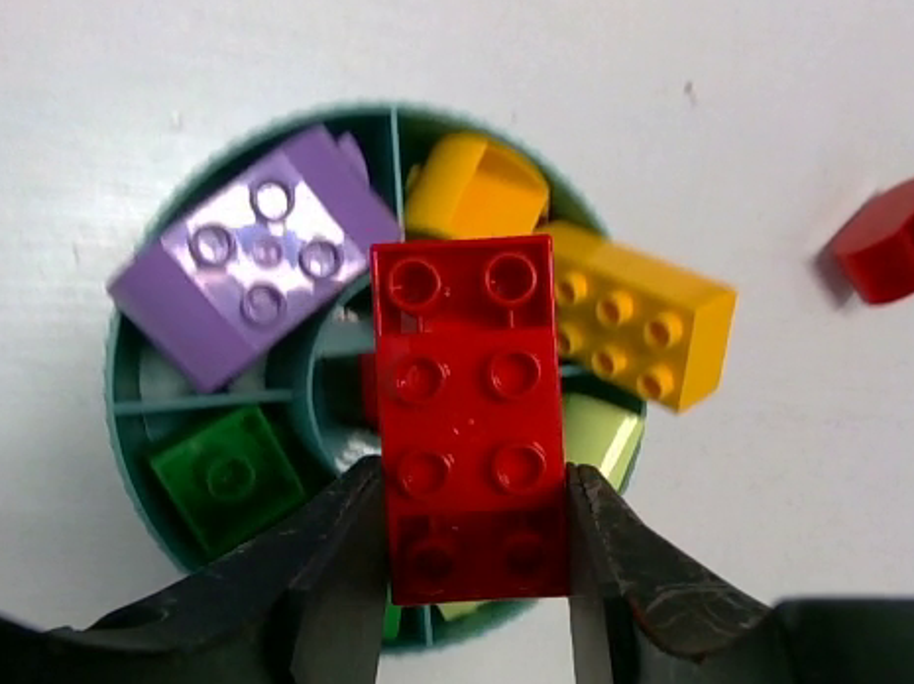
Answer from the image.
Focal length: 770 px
> If the teal cup were spun around to face directly away from the long red brick at pixel (470, 413), which side of the picture would it be facing, right or left?
(A) right
(B) left
B
> Which sideways nudge to the yellow brick at pixel (641, 321) is the risky one with the long red brick at pixel (470, 413) nearby, left or right from the camera's view?
(A) right
(B) left
B
> To set a block down between the green brick at pixel (225, 478) and the yellow brick at pixel (641, 321) in the image, which side of the green brick at pixel (225, 478) should it go on, left or right?
(A) left
(B) right
B
> If the two were slid sideways, each keeping its distance from the camera, until they overlapped in the picture, which of the round-topped orange brick at pixel (474, 183) or the long red brick at pixel (470, 413) would be on top?
(A) the long red brick
(B) the round-topped orange brick
A
> After a quarter turn to the right, which edge would the teal cup be closer to, the top or bottom?
(A) top
(B) bottom
A
> When passing the green brick at pixel (225, 478) over to the round-topped orange brick at pixel (474, 183), does the object travel leftward in the photo?
(A) yes
(B) no
B
